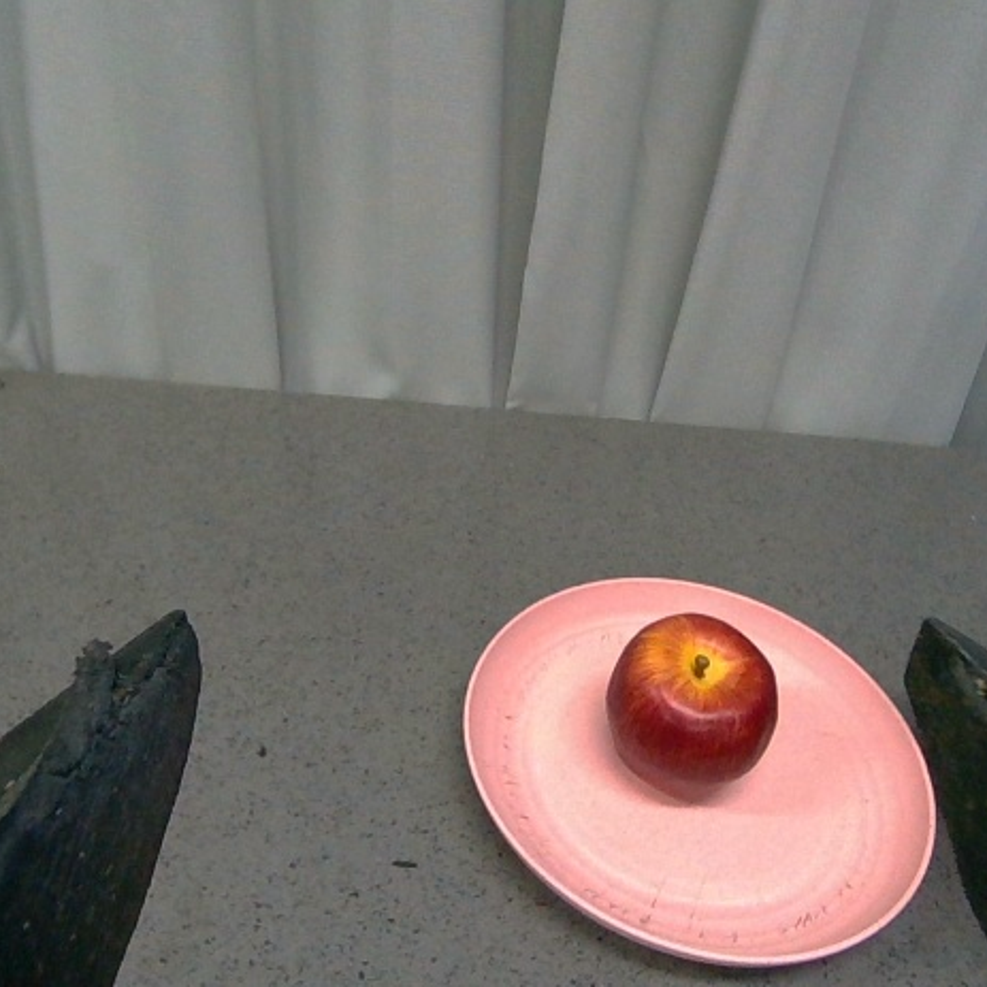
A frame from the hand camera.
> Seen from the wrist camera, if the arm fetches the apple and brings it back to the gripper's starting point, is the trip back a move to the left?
Yes.
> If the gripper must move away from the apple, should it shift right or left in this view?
Left.
